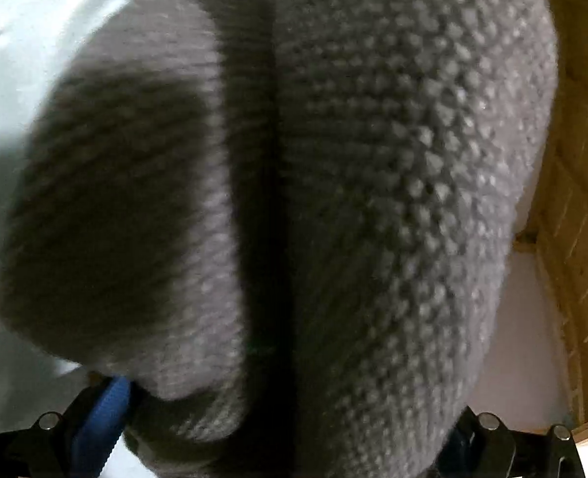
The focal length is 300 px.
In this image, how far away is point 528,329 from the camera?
3.381ft

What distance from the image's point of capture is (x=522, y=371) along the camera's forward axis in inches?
35.88

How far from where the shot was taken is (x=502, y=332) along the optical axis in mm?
1076

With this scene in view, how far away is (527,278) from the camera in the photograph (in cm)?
120.2

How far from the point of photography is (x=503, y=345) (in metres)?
1.03
